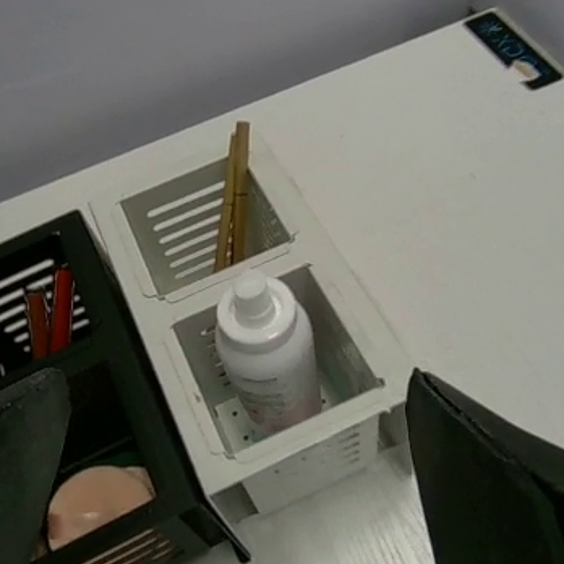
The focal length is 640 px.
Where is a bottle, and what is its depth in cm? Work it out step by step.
Pixel: (264, 331)
Endpoints: (224, 369), (311, 329)
Size in the image = √((311 − 224)² + (369 − 329)²) = 96 px
True size ≈ 4.2 cm
Depth = focal length × true size / size in the image = 640 × 4.2 / 96 = 28.0 cm
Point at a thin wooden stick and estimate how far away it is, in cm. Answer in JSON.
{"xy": [232, 156], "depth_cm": 35.5}
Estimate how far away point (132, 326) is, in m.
0.322
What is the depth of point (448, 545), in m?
0.118
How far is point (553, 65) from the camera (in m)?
0.544
